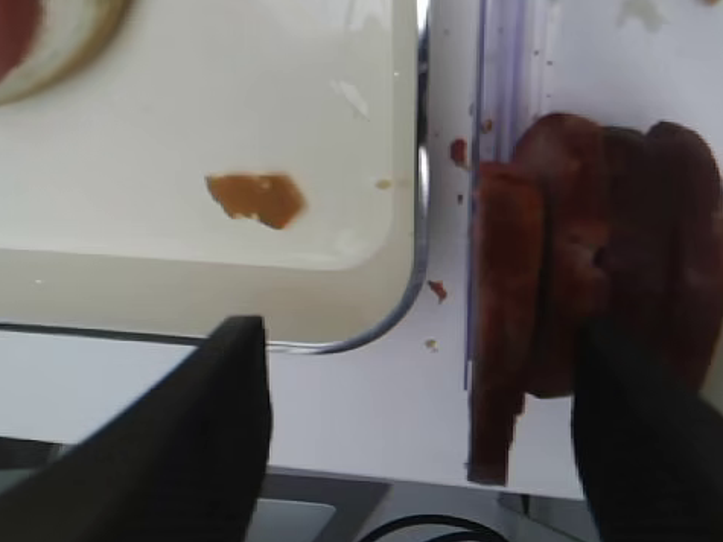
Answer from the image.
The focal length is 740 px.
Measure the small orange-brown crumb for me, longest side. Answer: Maybe 24 millimetres.
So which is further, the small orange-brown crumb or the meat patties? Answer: The small orange-brown crumb is the more distant one.
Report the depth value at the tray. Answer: I'd estimate 206 millimetres.
